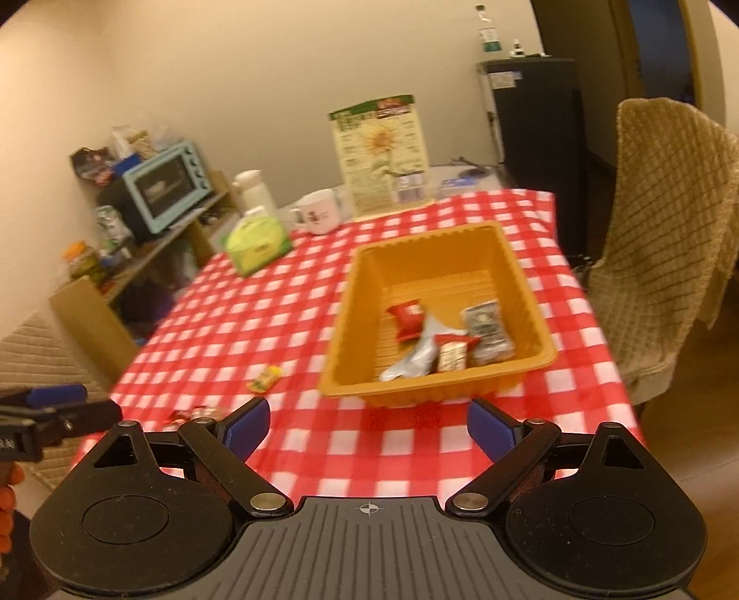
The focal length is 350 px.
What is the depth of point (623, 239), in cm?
75.2
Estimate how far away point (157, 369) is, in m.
0.552
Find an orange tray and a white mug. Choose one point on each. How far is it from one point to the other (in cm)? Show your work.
Orange tray: at (455, 269), depth ≈ 49.6 cm
White mug: at (317, 213), depth ≈ 72.9 cm
Offset across the image ≈ 28.8 cm
Depth offset = 72.9 - 49.6 = 23.3 cm
Straight-line distance = √(offset across the image² + depth offset²) = √(28.8² + 23.3²) = 37.0 cm
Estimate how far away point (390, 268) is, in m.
0.513
